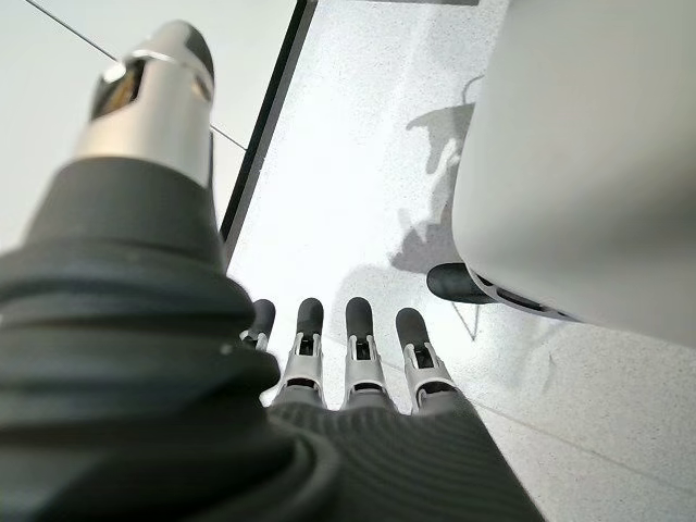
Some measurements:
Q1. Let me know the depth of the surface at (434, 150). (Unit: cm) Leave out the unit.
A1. 66.4

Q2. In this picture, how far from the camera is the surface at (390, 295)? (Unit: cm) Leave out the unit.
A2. 64.5

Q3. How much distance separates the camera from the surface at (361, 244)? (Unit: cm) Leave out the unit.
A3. 67.2

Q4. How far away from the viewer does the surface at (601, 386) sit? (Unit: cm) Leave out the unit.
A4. 54.3

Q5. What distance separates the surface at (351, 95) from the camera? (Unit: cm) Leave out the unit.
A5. 72.3

